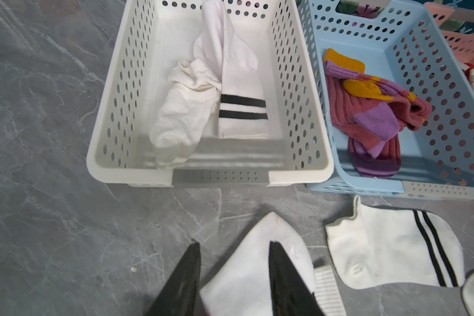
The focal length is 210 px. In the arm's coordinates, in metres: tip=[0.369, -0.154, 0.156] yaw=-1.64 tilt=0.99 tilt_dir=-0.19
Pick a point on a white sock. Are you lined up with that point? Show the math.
White sock: at (386, 246)
Where the gripper would land if lowered straight down: (214, 256)
Gap right in the picture ≈ 0.210 m
Gap up in the picture ≈ 0.009 m
Picture right, in the arm's axes = (cos(yaw), sin(yaw)) = (cos(-1.64), sin(-1.64)) = (-0.069, -0.998)
Picture up, in the arm's axes = (-sin(yaw), cos(yaw)) = (0.998, -0.069)
Move = gap right × picture right + gap up × picture up = 0.210 × (-0.069, -0.998) + 0.009 × (0.998, -0.069) = (-0.006, -0.210) m
Target = tip + move = (0.369, -0.154) + (-0.006, -0.210) = (0.363, -0.364) m
Distance to move = √((-0.006)² + (-0.210)²) = 0.210 m
Lined up (within 0.02 m)? 0.210 ≥ 0.02, so no
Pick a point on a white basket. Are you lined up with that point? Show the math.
White basket: at (160, 28)
Where the gripper would land if lowered straight down: (214, 256)
Gap right in the picture ≈ -0.102 m
Gap up in the picture ≈ 0.297 m
Picture right, in the arm's axes = (cos(yaw), sin(yaw)) = (cos(-1.64), sin(-1.64)) = (-0.069, -0.998)
Picture up, in the arm's axes = (-sin(yaw), cos(yaw)) = (0.998, -0.069)
Move = gap right × picture right + gap up × picture up = -0.102 × (-0.069, -0.998) + 0.297 × (0.998, -0.069) = (0.303, 0.081) m
Target = tip + move = (0.369, -0.154) + (0.303, 0.081) = (0.672, -0.073) m
Distance to move = √(0.303² + 0.081²) = 0.314 m
Lined up (within 0.02 m)? 0.314 ≥ 0.02, so no
